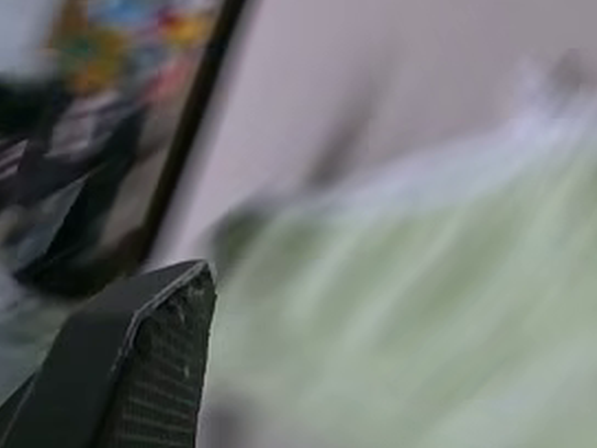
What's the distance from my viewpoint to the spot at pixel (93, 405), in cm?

6.9 cm

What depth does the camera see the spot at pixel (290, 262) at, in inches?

17.7 in

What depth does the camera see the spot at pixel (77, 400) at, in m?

0.070 m

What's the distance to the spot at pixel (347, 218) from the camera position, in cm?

40.9 cm

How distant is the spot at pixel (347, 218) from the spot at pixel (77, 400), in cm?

34.2 cm

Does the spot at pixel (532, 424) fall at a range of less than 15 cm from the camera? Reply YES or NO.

NO

